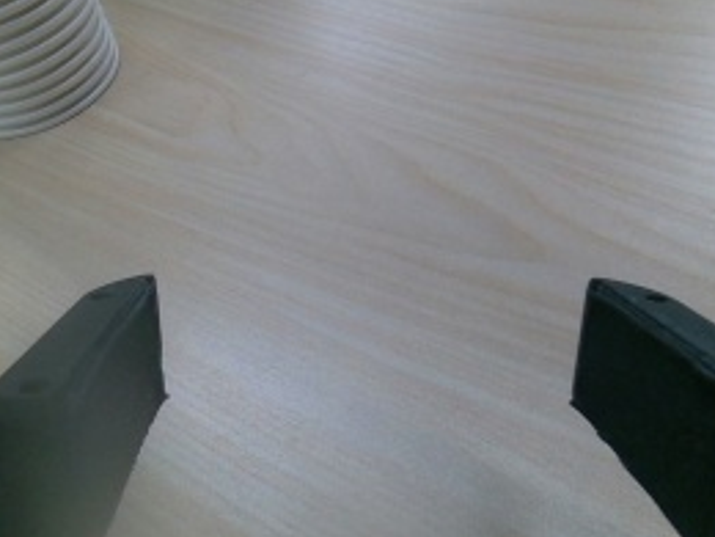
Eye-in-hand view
Which is nearer to us in this shot, the point at 389,458 or the point at 259,119? -> point at 389,458
Is it the case that the point at 526,20 lies farther from the camera than the point at 75,155? True or false? -> true
Need to know the nearer one: the point at 639,207 or the point at 108,1. -> point at 639,207
Camera-to-point at 653,42 range in cm? Number only. -> 23
Give an estimate of the distance between the point at 639,207 and the point at 259,119. Use cm. Number only. -> 13
